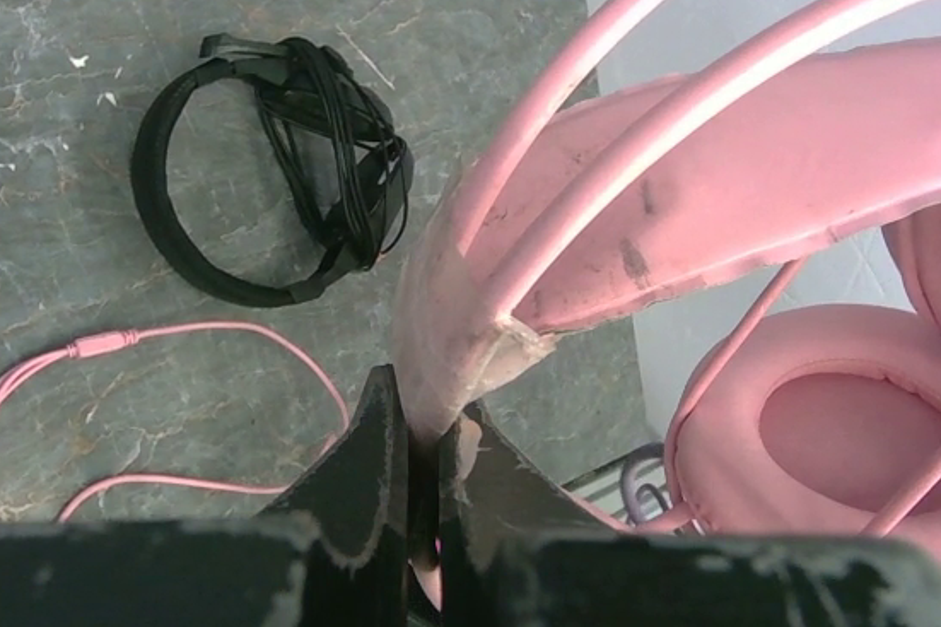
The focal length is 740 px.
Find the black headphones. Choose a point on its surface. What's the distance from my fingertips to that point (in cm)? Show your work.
Where the fingertips would meet: at (427, 383), depth ~ 14.9 cm
Black headphones: at (311, 99), depth ~ 46.4 cm
Forward = object depth - fingertip depth = 46.4 - 14.9 = 31.5 cm
Right of the fingertips ~ -7.7 cm
Down from the fingertips ~ -13.8 cm
Total distance = sqrt(forward**2 + right**2 + down**2) = sqrt(31.5**2 + (-7.7)**2 + (-13.8)**2) = 35.2 cm
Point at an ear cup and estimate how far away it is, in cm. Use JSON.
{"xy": [830, 409], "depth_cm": 21.3}
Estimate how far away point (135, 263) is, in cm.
43.0
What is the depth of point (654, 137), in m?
0.094
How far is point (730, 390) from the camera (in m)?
0.220
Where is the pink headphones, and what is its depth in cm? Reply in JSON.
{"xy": [875, 421], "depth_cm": 20.9}
